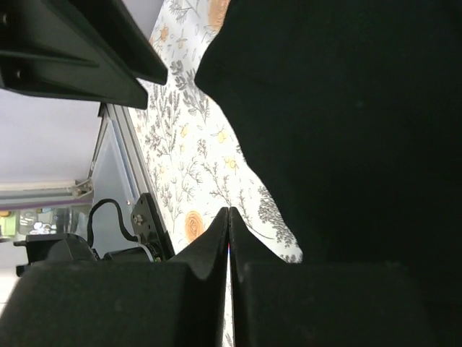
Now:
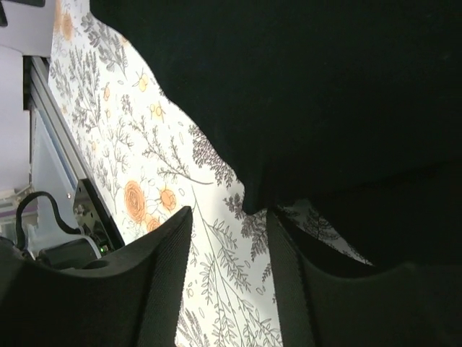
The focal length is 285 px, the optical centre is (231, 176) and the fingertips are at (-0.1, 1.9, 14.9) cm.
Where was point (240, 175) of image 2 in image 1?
[302, 244]
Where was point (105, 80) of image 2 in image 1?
[185, 120]
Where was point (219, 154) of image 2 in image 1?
[285, 221]
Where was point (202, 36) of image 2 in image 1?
[291, 129]
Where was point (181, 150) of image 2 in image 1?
[248, 203]
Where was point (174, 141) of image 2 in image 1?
[243, 193]
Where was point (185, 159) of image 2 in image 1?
[251, 211]
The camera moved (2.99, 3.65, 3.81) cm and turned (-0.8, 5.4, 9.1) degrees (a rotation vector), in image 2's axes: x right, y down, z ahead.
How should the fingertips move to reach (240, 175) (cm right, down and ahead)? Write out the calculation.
Same point in image 1: (302, 244)
Lens distortion: small
Corrected for the turn = (302, 244) rotated by (0.8, -5.4, -9.1) degrees = (283, 229)
Shift in y = 229 - 175 = 54 px
Pixels from centre = 229 - 176 = 53 px
Depth = (focal length · move down - pixels from centre · move ahead) / shift = (285 · 3.65 - 53 · 3.81) / 54 = (1040.25 - 201.93) / 54 = 838.32 / 54 = 15.5 cm
Right of the camera = (x - centre x) · depth / focal length = (240 - 231) · 15.5 / 285 = 0.5 cm
Down from the camera = (y - centre y) · depth / focal length = (175 - 176) · 15.5 / 285 = -0.1 cm
Offset = (right, down, depth) - fingertips = (0.5, -0.1, 15.5) - (-0.1, 1.9, 14.9) = (0.6, -2.0, 0.6) cm
Between the fingers? no
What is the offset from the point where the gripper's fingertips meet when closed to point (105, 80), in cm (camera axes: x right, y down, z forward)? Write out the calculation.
Same point in image 1: (185, 120)
Lens distortion: small
Corrected for the turn = (185, 120) rotated by (0.8, -5.4, -9.1) degrees = (148, 125)
Shift in y = 125 - 80 = 45 px
Pixels from centre = 125 - 176 = -51 px
Depth = (focal length · move down - pixels from centre · move ahead) / shift = (285 · 3.65 - (-51) · 3.81) / 45 = (1040.25 - (-194.31)) / 45 = 1234.56 / 45 = 27.4 cm
Right of the camera ≈ -12.2 cm
Down from the camera ≈ -9.3 cm
Offset = (right, down, depth) - fingertips = (-12.2, -9.3, 27.4) - (-0.1, 1.9, 14.9) = (-12.1, -11.2, 12.5) cm
Between the fingers? no
